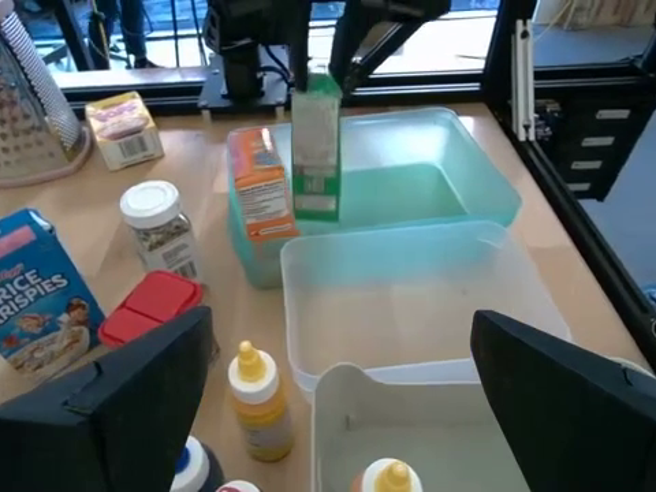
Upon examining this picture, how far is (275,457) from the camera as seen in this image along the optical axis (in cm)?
29.5

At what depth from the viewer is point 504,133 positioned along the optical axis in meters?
0.616

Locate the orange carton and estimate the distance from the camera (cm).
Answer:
(264, 183), 33.4 cm

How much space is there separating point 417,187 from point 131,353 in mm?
474

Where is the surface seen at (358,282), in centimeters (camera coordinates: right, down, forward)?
(2.7, 3.3, 41.0)

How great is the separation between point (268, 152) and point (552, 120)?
1.765 feet

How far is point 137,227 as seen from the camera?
0.334m

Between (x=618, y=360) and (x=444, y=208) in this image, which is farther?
(x=444, y=208)

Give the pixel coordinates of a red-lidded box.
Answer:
[149,310]

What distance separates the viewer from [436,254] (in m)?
0.399

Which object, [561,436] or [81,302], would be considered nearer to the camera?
[561,436]

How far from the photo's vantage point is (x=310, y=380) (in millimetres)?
279

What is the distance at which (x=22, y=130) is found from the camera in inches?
19.73

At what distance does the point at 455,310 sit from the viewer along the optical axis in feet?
1.306

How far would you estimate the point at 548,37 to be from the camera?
3.169 meters

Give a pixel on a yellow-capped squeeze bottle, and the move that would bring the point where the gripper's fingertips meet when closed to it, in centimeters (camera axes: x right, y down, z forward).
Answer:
(254, 398), offset (-4.4, 6.4, 13.2)

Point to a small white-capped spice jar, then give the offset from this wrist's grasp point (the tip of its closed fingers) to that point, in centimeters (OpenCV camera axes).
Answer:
[153,226], offset (-13.8, -3.6, 22.3)

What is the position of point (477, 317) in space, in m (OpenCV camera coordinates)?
(0.035, 0.017, 0.108)

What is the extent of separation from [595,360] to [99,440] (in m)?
0.081

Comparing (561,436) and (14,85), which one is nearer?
(561,436)

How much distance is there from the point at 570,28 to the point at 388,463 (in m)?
3.911
